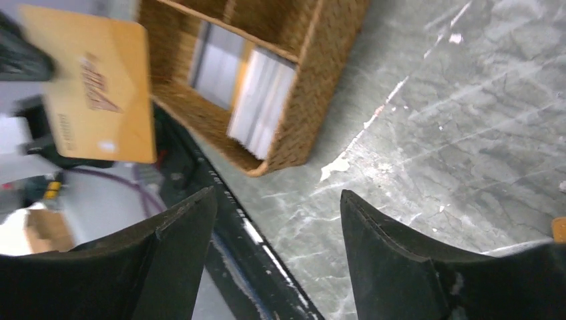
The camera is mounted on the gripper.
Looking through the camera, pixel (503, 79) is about 18.1 cm away.
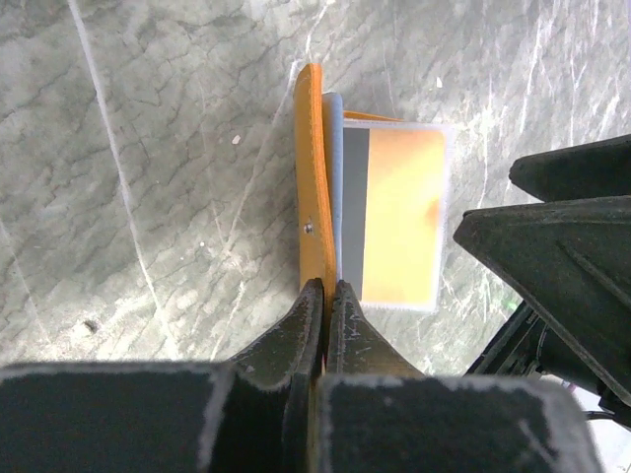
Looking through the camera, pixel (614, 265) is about 11.8 cm away.
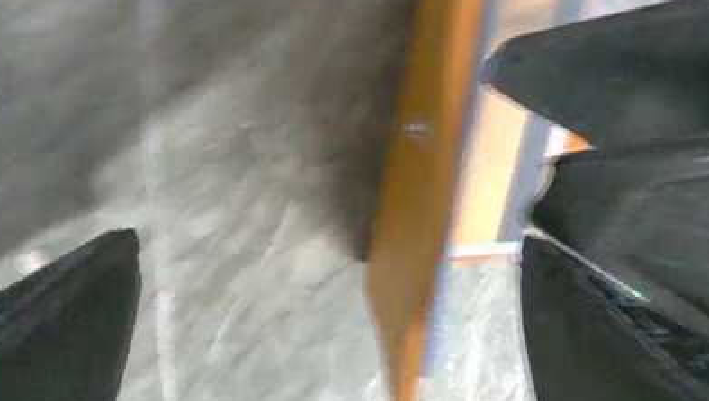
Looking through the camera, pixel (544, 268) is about 13.0 cm away.
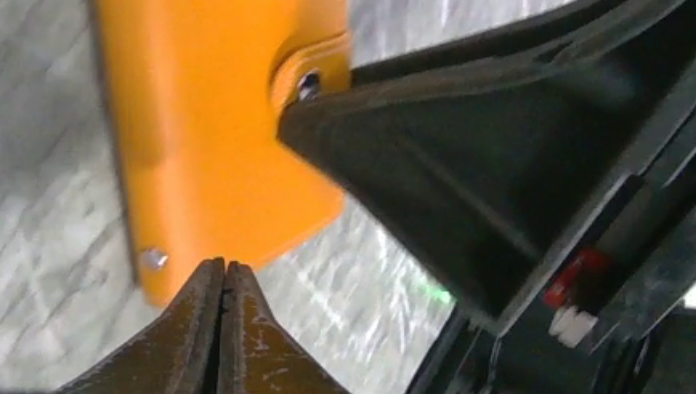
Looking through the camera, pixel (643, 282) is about 15.4 cm away.
